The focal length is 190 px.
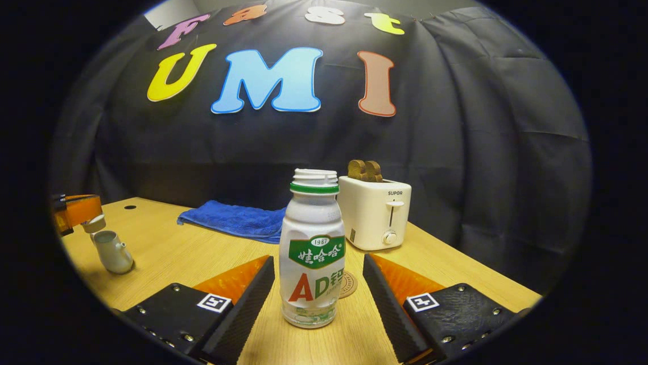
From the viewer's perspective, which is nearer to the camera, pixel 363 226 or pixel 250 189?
pixel 363 226

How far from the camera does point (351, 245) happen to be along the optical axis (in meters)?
0.382

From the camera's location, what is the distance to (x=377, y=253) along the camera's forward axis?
34.3cm

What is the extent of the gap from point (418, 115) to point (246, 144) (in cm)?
57.6

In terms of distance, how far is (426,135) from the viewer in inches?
21.21

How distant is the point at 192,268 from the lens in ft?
0.692

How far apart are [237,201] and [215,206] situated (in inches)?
2.96

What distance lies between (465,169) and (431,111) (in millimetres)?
264

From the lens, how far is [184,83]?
1.321ft

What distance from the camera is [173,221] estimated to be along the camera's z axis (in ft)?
1.227

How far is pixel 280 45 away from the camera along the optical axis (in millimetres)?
450

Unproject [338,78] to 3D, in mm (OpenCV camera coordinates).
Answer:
(49, -371, 490)

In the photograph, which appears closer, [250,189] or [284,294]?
[284,294]

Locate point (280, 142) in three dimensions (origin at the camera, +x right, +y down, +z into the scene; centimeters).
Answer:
(-12.4, -13.0, 50.1)

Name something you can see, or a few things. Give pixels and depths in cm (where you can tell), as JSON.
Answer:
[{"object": "table", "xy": [193, 255], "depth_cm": 25.0}, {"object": "water bottle", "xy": [312, 249]}, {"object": "teapot", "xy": [114, 251]}]

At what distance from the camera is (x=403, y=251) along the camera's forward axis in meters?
0.342

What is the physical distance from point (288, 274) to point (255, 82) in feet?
1.870

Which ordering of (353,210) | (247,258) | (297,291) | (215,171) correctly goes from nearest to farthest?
(297,291), (247,258), (353,210), (215,171)
